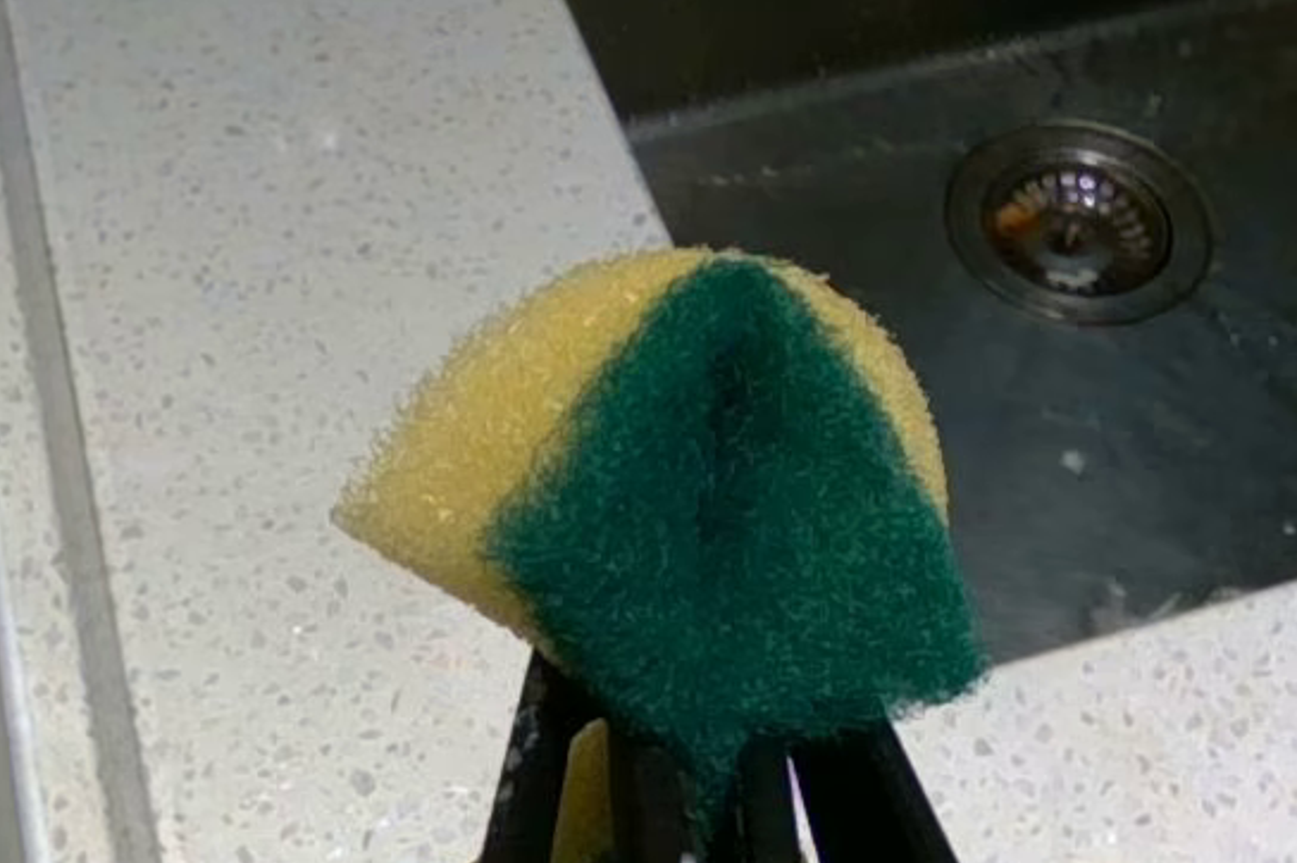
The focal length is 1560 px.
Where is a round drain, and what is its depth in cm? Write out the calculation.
Location: (1078, 227)
Edges: (947, 224), (1205, 224)
Apparent span = 1205 − 947 = 258 px
True span ≈ 11.7 cm
Depth = focal length × true span / apparent span = 1560 × 11.7 / 258 = 70.7 cm
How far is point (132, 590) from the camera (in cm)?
35.3
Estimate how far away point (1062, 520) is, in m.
0.621
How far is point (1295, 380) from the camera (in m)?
0.657
